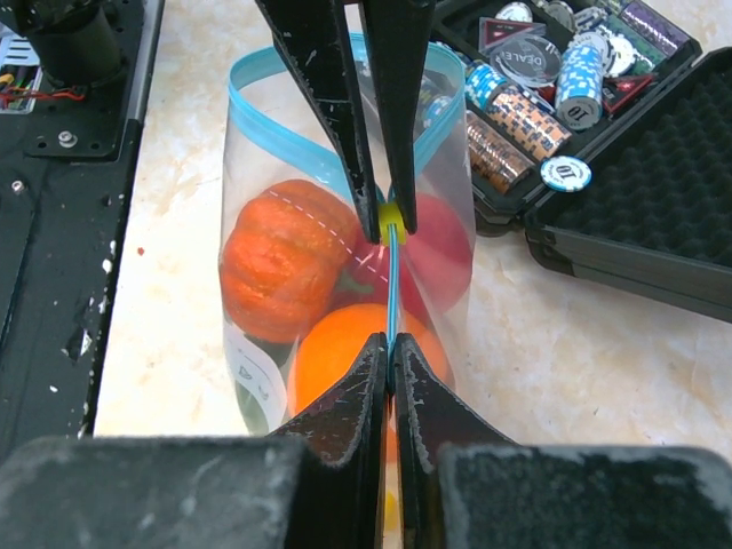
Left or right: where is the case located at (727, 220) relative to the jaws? right
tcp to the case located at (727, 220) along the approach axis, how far 16.7 cm
